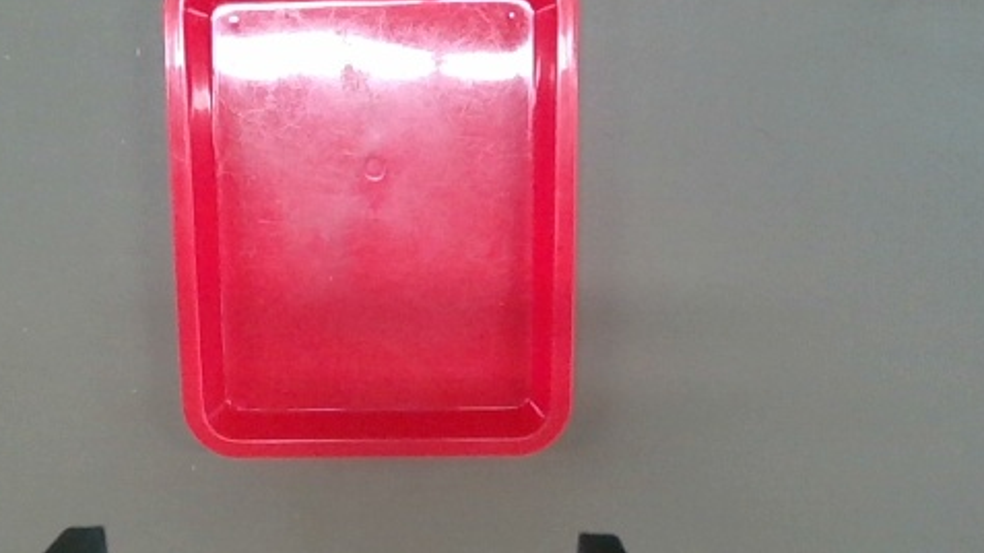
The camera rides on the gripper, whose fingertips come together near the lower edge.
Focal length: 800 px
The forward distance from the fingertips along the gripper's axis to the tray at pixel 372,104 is 396 millimeters.
